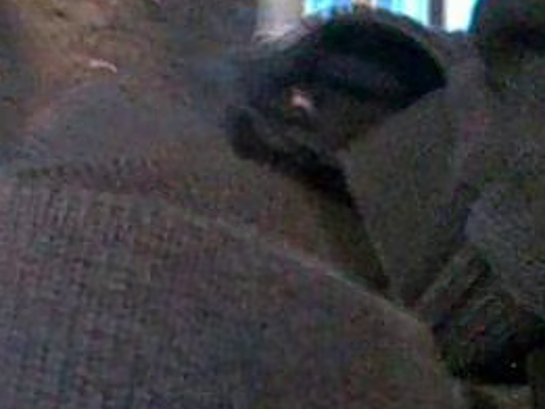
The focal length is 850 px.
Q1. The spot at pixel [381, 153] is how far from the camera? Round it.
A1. approximately 10 cm

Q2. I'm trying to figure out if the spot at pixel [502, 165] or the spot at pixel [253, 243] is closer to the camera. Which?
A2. the spot at pixel [253, 243]

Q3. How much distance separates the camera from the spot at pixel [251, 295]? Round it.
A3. approximately 6 cm

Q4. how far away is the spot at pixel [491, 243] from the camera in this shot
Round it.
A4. approximately 9 cm

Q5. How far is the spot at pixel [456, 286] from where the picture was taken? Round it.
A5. approximately 9 cm

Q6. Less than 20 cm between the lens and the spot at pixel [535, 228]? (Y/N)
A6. Y

